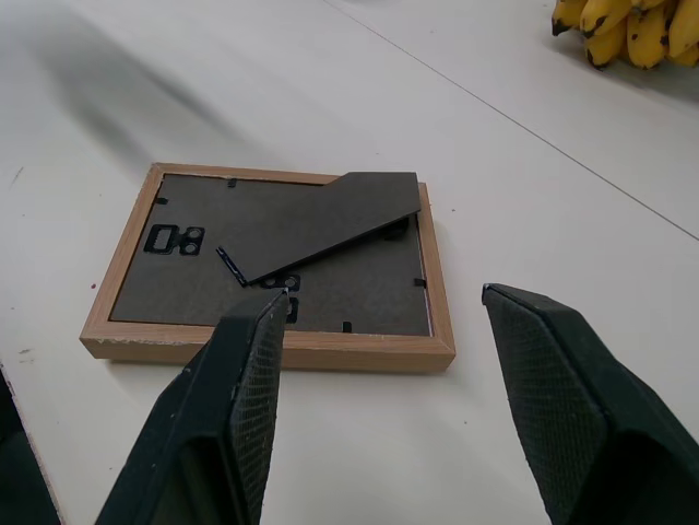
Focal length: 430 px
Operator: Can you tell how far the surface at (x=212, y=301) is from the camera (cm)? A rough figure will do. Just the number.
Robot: 20
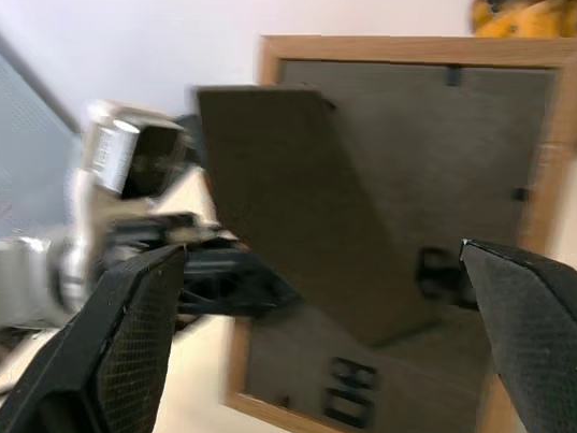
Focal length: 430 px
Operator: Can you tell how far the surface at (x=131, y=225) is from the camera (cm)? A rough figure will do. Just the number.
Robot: 21
